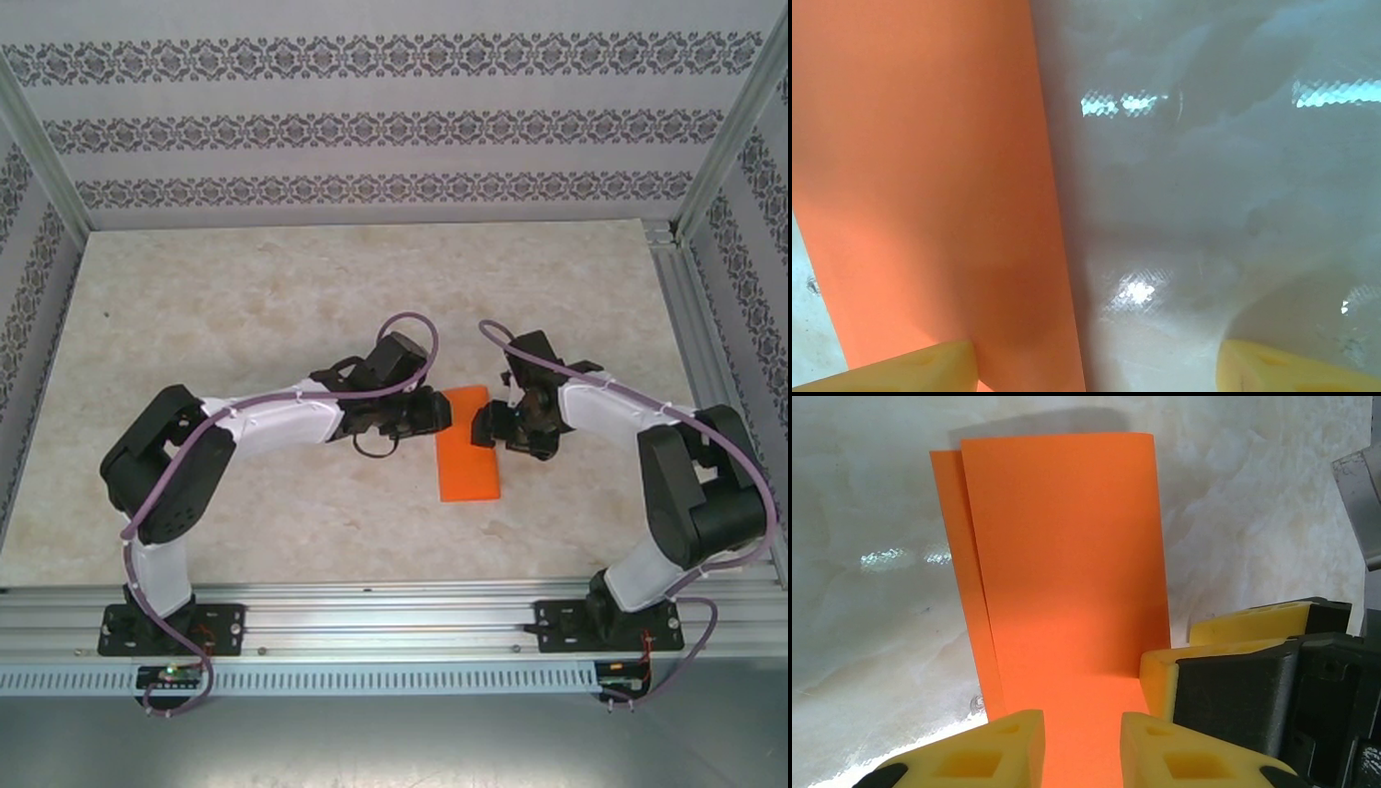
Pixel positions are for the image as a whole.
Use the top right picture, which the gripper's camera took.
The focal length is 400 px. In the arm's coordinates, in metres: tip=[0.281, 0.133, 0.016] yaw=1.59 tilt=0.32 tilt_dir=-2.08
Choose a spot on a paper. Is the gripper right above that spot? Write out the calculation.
Paper: at (924, 166)
Spot straight below the gripper: (1105, 340)
Offset right in the image: about -0.042 m
Offset up in the image: about 0.044 m
Image right, in the arm's axes = (cos(yaw), sin(yaw)) = (cos(1.59), sin(1.59)) = (-0.019, 1.000)
Image up, in the arm's axes = (-sin(yaw), cos(yaw)) = (-1.000, -0.019)
Move = offset right * image right + offset up * image up = -0.042 * (-0.019, 1.000) + 0.044 * (-1.000, -0.019) = (-0.043, -0.043) m
New position = tip + move = (0.281, 0.133) + (-0.043, -0.043) = (0.238, 0.090) m
Distance to move = sqrt((-0.043)^2 + (-0.043)^2) = 0.061 m
Lined up (within 0.02 m)? 0.061 >= 0.02, so no
